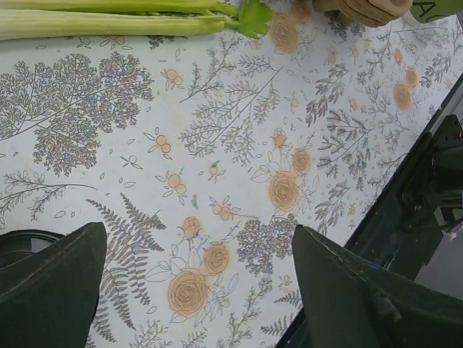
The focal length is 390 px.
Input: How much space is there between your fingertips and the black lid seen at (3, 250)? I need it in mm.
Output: 179
